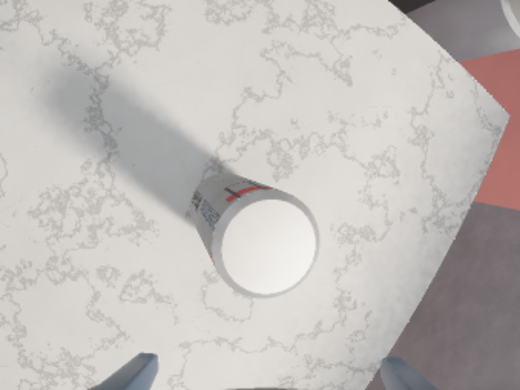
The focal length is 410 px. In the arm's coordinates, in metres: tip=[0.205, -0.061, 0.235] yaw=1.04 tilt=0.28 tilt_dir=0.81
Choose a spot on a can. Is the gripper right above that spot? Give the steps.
Can: at (255, 234)
Going straight down, the gripper lands at: (201, 237)
Error right in the image ≈ 0.010 m
Error up in the image ≈ 0.030 m
Image right, in the arm's axes = (cos(yaw), sin(yaw)) = (cos(1.04), sin(1.04)) = (0.506, 0.862)
Image up, in the arm's axes = (-sin(yaw), cos(yaw)) = (-0.862, 0.506)
Move = error right × image right + error up × image up = 0.010 × (0.506, 0.862) + 0.030 × (-0.862, 0.506) = (-0.021, 0.024) m
Goal = tip + move = (0.205, -0.061) + (-0.021, 0.024) = (0.184, -0.037) m
Length of the move = √((-0.021)² + 0.024²) = 0.032 m
Lined up (within 0.02 m)? 0.032 ≥ 0.02, so no
